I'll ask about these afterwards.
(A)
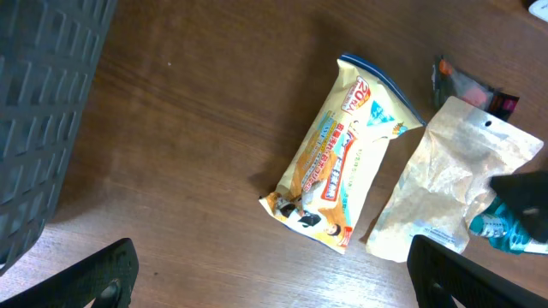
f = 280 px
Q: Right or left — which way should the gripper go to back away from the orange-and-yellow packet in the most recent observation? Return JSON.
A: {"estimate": "left"}
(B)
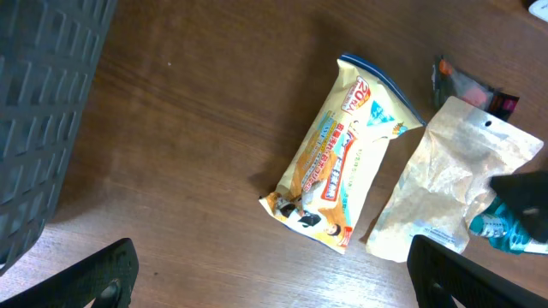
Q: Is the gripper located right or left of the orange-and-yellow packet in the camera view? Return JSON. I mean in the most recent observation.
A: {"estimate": "left"}
